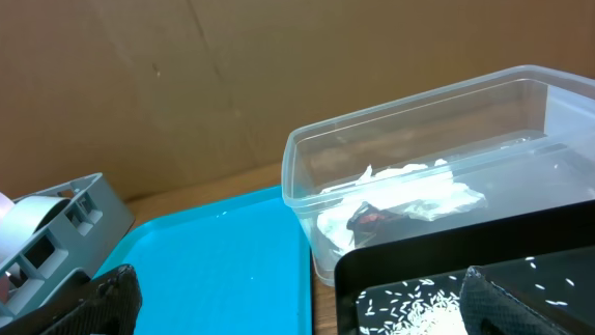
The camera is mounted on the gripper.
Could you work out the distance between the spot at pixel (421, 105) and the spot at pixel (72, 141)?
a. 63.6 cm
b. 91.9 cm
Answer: a
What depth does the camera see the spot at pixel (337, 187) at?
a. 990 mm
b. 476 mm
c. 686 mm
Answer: b
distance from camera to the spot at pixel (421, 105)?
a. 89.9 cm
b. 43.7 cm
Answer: b
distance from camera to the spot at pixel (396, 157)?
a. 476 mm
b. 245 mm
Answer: a
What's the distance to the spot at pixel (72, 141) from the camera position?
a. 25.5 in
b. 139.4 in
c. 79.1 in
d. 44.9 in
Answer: a
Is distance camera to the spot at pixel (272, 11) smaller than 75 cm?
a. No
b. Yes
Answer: b
